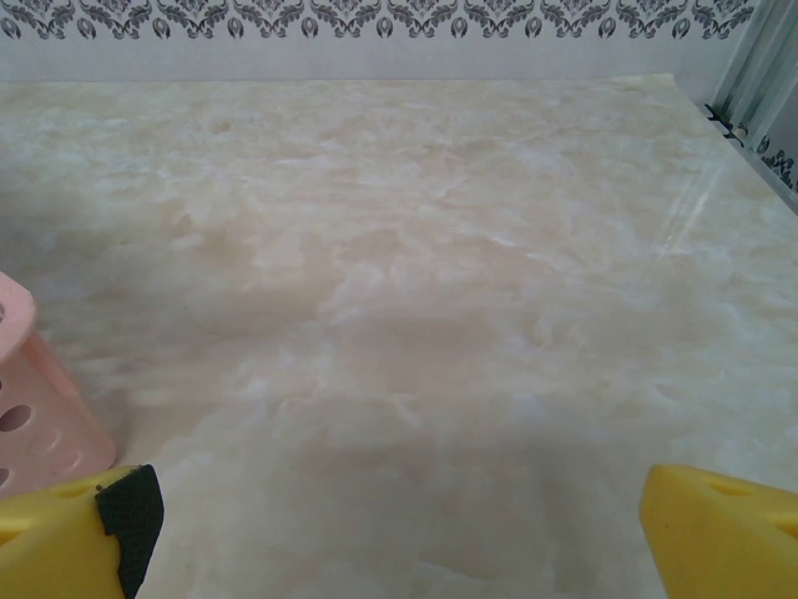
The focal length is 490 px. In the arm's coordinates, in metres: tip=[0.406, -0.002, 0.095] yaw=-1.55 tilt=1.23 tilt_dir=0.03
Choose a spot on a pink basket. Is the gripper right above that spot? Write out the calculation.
Pink basket: at (54, 443)
Going straight down, the gripper lands: below the image
Offset right in the image ≈ -0.109 m
Offset up in the image ≈ 0.035 m
Image right, in the arm's axes = (cos(yaw), sin(yaw)) = (cos(-1.55), sin(-1.55)) = (0.021, -1.000)
Image up, in the arm's axes = (-sin(yaw), cos(yaw)) = (1.000, 0.021)
Move = offset right * image right + offset up * image up = -0.109 * (0.021, -1.000) + 0.035 * (1.000, 0.021) = (0.033, 0.110) m
New position = tip + move = (0.406, -0.002) + (0.033, 0.110) = (0.439, 0.108) m
Distance to move = sqrt(0.033^2 + 0.110^2) = 0.115 m
Lined up (within 0.02 m)? 0.115 >= 0.02, so no
